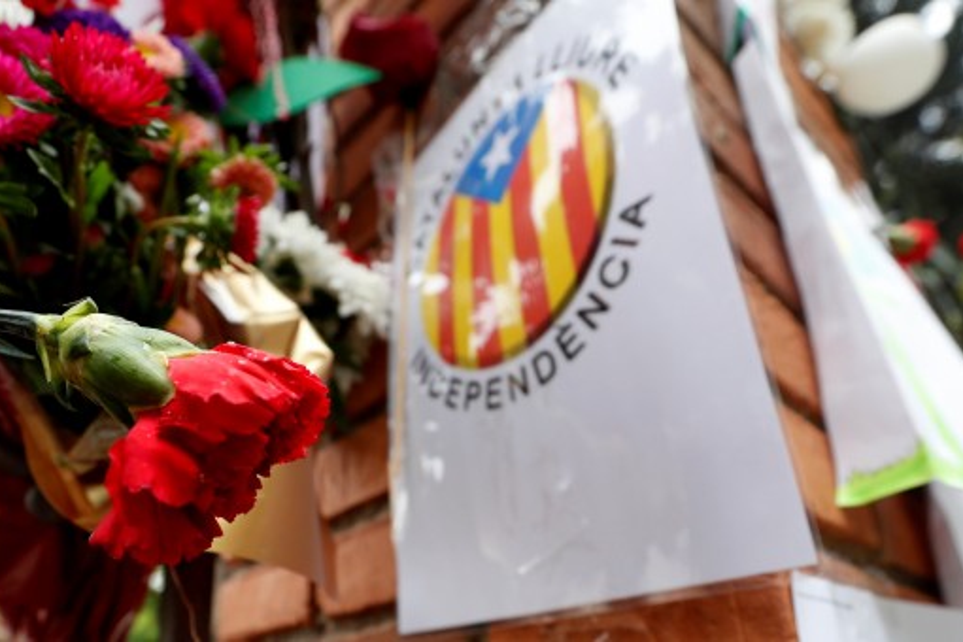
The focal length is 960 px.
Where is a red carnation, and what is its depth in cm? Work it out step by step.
Position in the image: (206, 450)
Edge pixels: (108, 552), (293, 363)
Span in pixels = √((293 - 108)² + (552 - 363)²) = 264 px
Real span ≈ 6.5 cm
Distance from the camera = focal length · real span / span in pixels = 960 · 6.5 / 264 = 23.6 cm
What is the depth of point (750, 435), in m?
0.349
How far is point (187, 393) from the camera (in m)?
0.236
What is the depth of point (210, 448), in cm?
23.7
